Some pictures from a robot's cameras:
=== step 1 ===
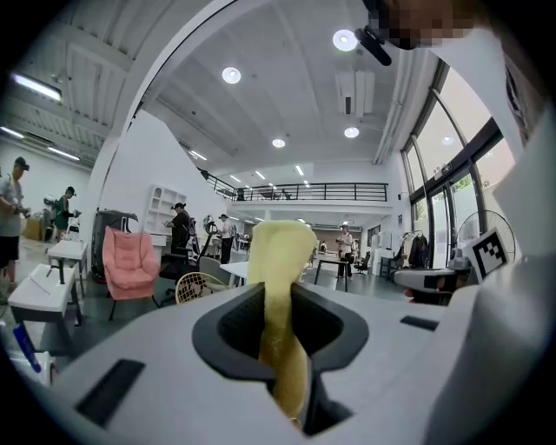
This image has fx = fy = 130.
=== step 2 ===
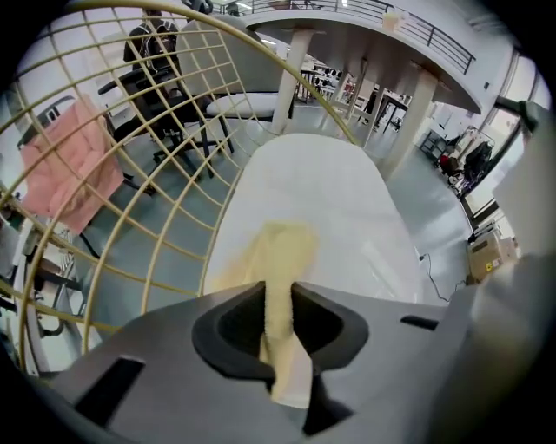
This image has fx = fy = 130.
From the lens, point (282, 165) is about 0.2 m away.
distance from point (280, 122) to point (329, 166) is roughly 0.3 m
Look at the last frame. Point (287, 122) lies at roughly 0.4 m from the camera.
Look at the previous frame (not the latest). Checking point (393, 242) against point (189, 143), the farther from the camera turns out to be point (189, 143).
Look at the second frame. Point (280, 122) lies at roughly 0.4 m from the camera.
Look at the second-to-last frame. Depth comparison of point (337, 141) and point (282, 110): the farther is point (337, 141).
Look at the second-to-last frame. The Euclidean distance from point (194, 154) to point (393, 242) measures 11.0 m.
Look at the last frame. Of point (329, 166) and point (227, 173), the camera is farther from point (227, 173).
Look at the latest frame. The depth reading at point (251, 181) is 0.2 m.
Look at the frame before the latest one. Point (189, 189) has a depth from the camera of 3.4 m.
